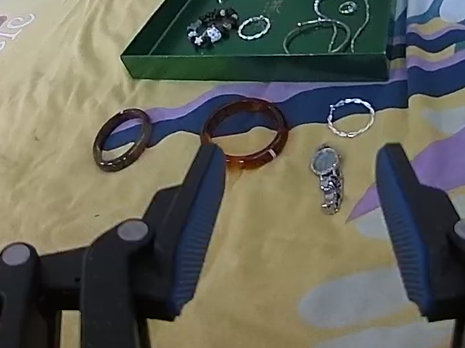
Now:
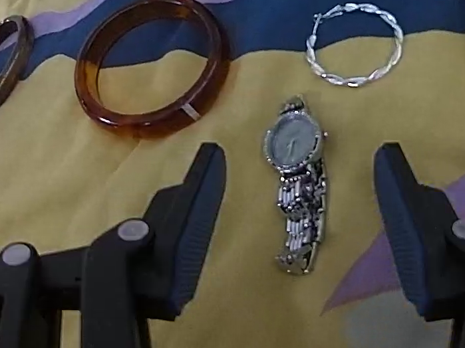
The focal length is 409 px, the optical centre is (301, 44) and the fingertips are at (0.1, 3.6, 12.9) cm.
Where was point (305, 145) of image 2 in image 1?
[330, 162]
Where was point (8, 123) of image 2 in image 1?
[144, 172]
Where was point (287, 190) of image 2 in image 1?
[324, 182]
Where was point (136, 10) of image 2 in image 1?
[229, 107]
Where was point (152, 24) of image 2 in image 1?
[239, 114]
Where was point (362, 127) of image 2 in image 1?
[356, 153]
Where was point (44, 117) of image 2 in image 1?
[176, 165]
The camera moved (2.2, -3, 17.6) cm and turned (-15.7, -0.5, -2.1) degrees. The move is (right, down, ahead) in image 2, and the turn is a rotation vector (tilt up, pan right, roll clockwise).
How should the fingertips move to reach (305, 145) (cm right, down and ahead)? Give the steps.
Same point in image 1: (330, 162)
Lens distortion: small
With the camera's turn undone = (330, 162) rotated by (15.7, 0.5, 2.1) degrees = (330, 48)
Disparity in y = 48 − 145 = -97 px
Pixels from centre = 48 − 44 = 4 px
Depth = (focal length × move down − pixels from centre × move ahead) ÷ disparity = (409 × (-3) − 4 × 17.6) ÷ (-97) = (-1227 − 70.4) ÷ (-97) = -1297.4 ÷ (-97) = 13.4 cm
Right of the camera = (x − centre x) × depth ÷ focal length = (305 − 301) × 13.4 ÷ 409 = 0.1 cm
Down from the camera = (y − centre y) × depth ÷ focal length = (145 − 44) × 13.4 ÷ 409 = 3.3 cm
From the fingertips = (right, down, depth) − fingertips = (0.1, 3.3, 13.4) − (0.1, 3.6, 12.9) = (0.0, -0.3, 0.5) cm
Is that point where the fingertips would close? maybe
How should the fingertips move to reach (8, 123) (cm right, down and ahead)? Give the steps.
Same point in image 1: (144, 172)
Lens distortion: too large to triangulate
Depth by eye ≈ 18.2 cm
Right of the camera ≈ -16.3 cm
Down from the camera ≈ 4.4 cm
From the fingertips = (right, down, depth) − fingertips = (-16.3, 4.4, 18.2) − (0.1, 3.6, 12.9) = (-16.4, 0.8, 5.3) cm
Is that point where the fingertips would close? no
